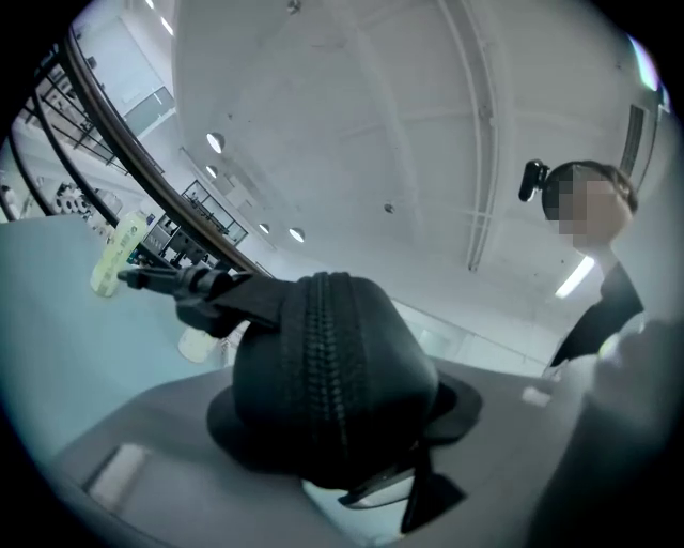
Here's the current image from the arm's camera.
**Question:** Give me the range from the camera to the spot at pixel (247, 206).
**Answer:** 5.641 m

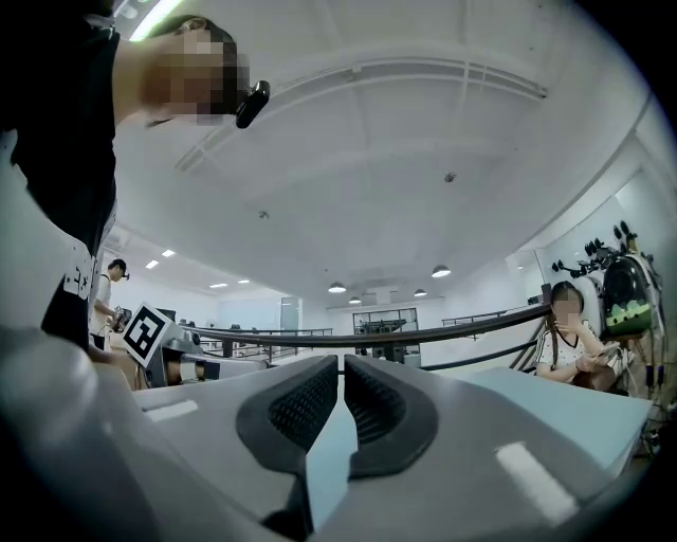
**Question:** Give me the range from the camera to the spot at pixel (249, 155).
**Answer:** 1.988 m

